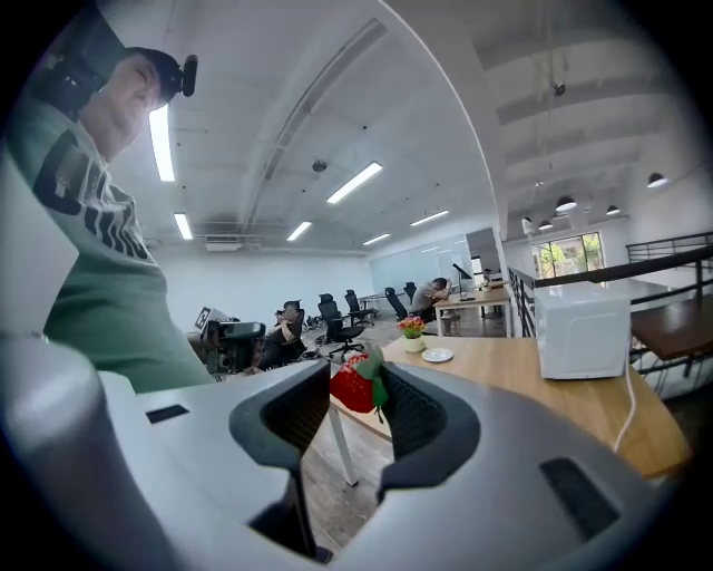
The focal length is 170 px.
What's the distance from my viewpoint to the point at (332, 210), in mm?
4907
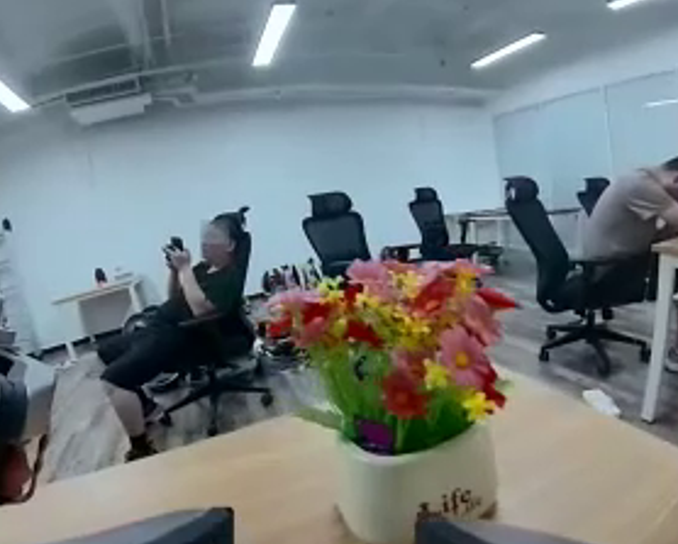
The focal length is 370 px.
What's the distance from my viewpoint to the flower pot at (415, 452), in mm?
213
